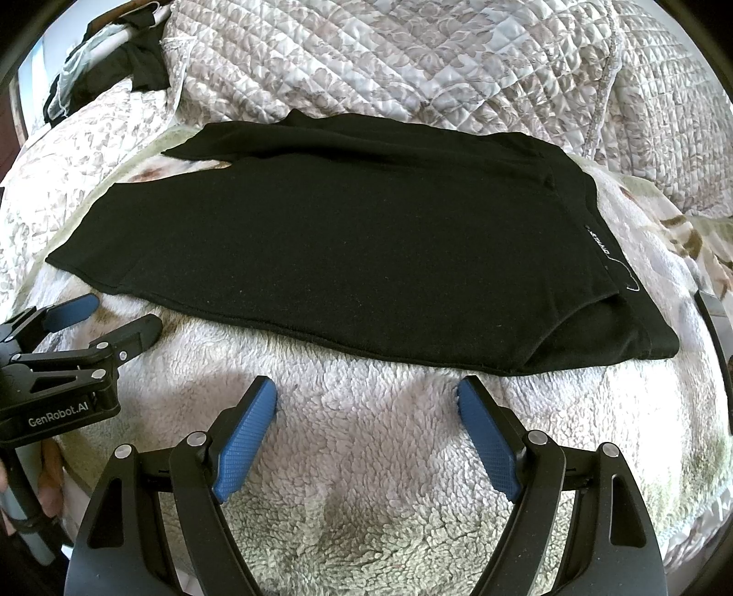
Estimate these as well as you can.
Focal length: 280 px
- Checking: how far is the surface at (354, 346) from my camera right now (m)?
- I'd say 0.121 metres.
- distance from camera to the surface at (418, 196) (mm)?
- About 195 millimetres.
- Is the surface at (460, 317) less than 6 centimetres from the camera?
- no
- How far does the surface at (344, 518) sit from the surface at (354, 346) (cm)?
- roughly 7.1 centimetres
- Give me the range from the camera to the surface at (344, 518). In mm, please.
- It's about 80 millimetres away.
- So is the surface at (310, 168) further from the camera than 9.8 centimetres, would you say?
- yes
